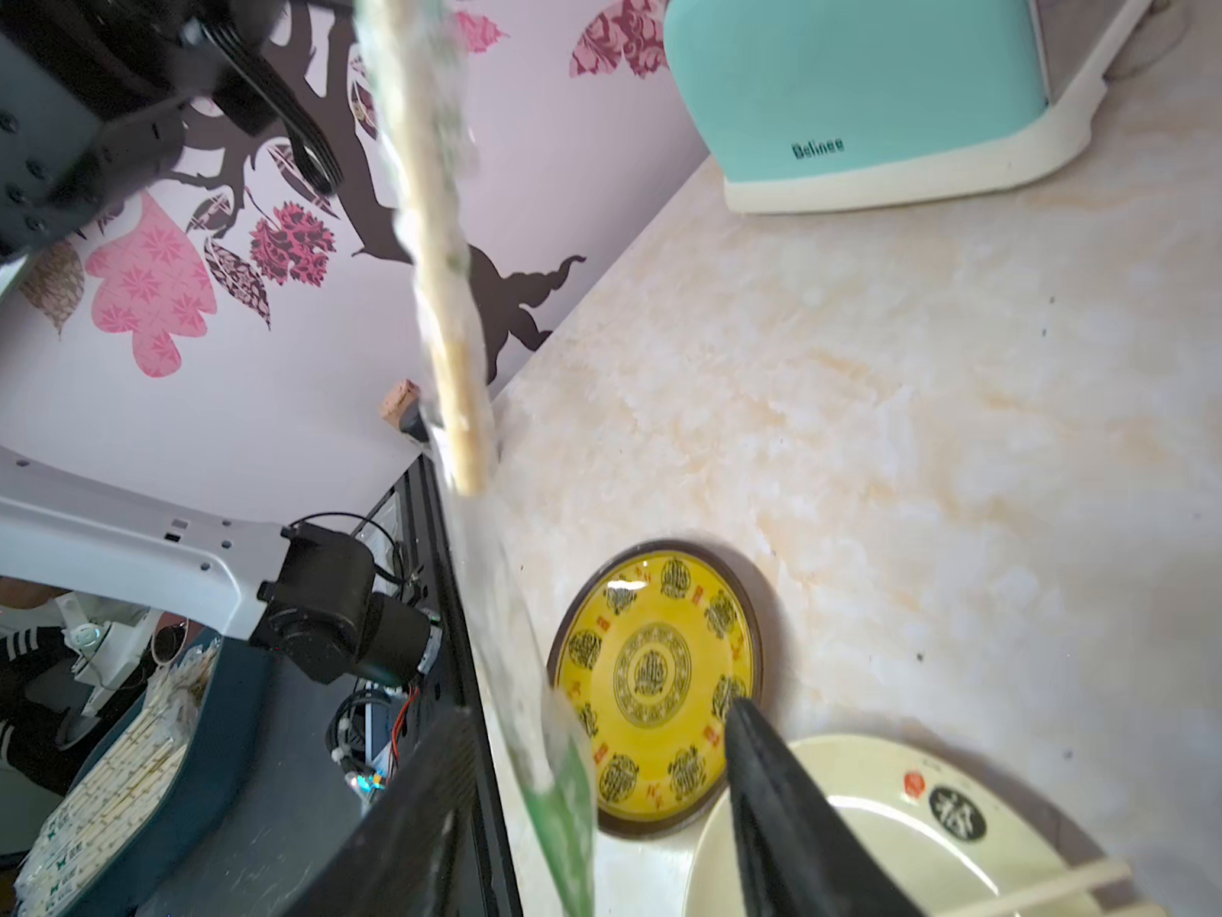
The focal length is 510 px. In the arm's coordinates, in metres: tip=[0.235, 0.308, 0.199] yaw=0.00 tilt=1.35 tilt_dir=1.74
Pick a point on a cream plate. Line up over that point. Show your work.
Cream plate: at (953, 845)
Where the gripper would land: (893, 893)
Error right in the image ≈ 0.028 m
Error up in the image ≈ 0.010 m
Image right, in the arm's axes = (cos(yaw), sin(yaw)) = (cos(0.00), sin(0.00)) = (1.000, 0.000)
Image up, in the arm's axes = (-sin(yaw), cos(yaw)) = (0.000, 1.000)
Move = error right · image right + error up · image up = 0.028 · (1.000, 0.000) + 0.010 · (0.000, 1.000) = (0.028, 0.010) m
Goal = tip + move = (0.235, 0.308) + (0.028, 0.010) = (0.263, 0.318) m
Distance to move = √(0.028² + 0.010²) = 0.030 m
Lined up to begin with (within 0.02 m)? 0.030 ≥ 0.02, so no
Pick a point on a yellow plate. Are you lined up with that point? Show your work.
Yellow plate: at (657, 644)
Where the gripper would land: (893, 893)
Error right in the image ≈ -0.089 m
Error up in the image ≈ 0.117 m
Image right, in the arm's axes = (cos(yaw), sin(yaw)) = (cos(0.00), sin(0.00)) = (1.000, 0.000)
Image up, in the arm's axes = (-sin(yaw), cos(yaw)) = (0.000, 1.000)
Move = error right · image right + error up · image up = -0.089 · (1.000, 0.000) + 0.117 · (0.000, 1.000) = (-0.089, 0.117) m
Goal = tip + move = (0.235, 0.308) + (-0.089, 0.117) = (0.146, 0.425) m
Distance to move = √((-0.089)² + 0.117²) = 0.147 m
Lined up (within 0.02 m)? 0.147 ≥ 0.02, so no
